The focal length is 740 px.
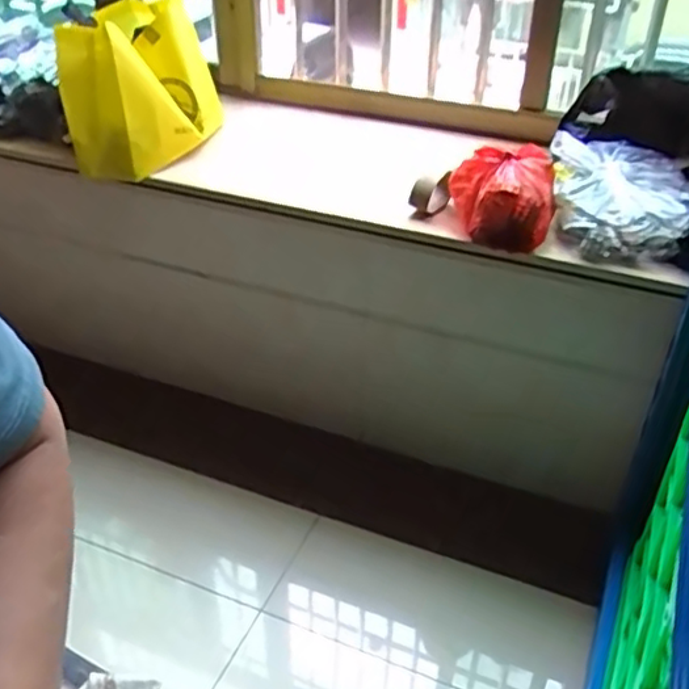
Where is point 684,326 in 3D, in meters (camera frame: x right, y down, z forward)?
(0.478, -0.026, 1.028)

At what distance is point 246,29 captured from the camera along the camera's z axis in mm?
1653

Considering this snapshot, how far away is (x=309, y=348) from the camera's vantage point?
1447 mm

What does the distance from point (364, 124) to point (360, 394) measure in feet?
2.006

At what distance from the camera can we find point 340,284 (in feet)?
4.272

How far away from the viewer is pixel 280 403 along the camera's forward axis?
61.57 inches

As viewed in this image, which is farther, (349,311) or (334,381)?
(334,381)

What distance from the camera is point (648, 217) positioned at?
1.061m

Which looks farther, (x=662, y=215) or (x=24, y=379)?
(x=662, y=215)

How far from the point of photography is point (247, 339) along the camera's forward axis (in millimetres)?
1503

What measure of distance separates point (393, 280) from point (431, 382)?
0.222 m

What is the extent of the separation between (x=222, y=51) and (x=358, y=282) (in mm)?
803

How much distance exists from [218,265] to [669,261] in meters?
0.805

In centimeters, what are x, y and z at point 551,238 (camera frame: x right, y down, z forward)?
(32.1, -16.4, 113.3)

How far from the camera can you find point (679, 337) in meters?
1.047

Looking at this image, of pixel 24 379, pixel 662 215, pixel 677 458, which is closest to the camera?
pixel 24 379

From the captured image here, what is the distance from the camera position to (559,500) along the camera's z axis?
1348mm

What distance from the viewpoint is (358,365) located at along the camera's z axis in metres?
1.413

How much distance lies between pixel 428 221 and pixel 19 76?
0.857 meters

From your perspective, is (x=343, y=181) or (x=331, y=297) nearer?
(x=331, y=297)

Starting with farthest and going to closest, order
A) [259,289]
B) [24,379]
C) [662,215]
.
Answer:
[259,289]
[662,215]
[24,379]

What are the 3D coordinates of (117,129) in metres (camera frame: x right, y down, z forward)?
(-0.391, -0.371, 1.274)

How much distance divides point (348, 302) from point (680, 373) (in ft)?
1.821
